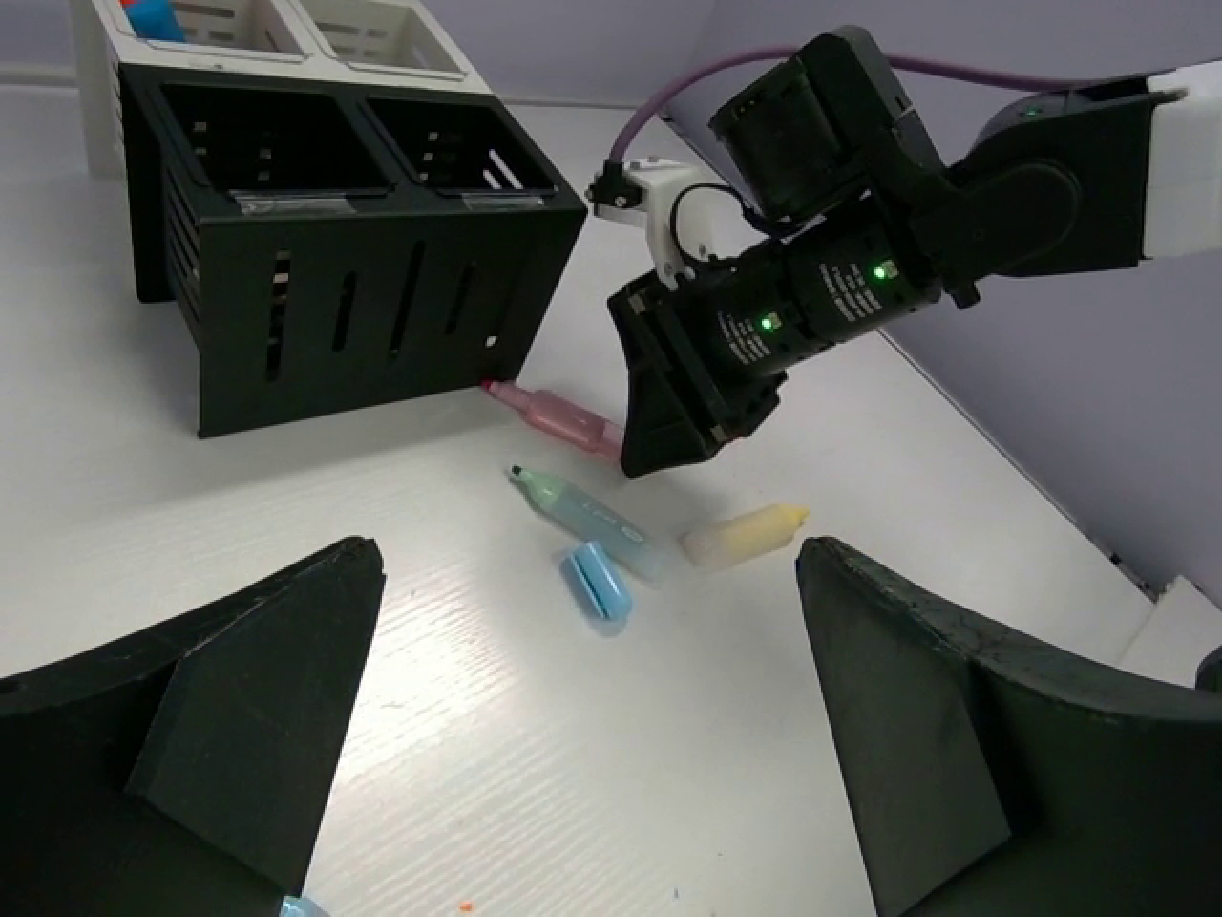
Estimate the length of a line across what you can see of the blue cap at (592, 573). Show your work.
Real size ~ 4.4 cm
Edges: (575, 549), (624, 617)
Size in the image = sqrt((624 - 575)**2 + (617 - 549)**2) = 84 px
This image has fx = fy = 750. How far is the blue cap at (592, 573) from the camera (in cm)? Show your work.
Distance = focal length * real size / size in the image = 750 * 4.4 / 84 = 39.3 cm
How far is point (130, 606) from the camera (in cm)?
30.2
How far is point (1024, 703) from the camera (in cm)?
6.8
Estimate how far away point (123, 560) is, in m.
0.312
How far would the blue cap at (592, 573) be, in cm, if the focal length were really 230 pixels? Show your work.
Distance = focal length * real size / size in the image = 230 * 4.4 / 84 = 12.0 cm
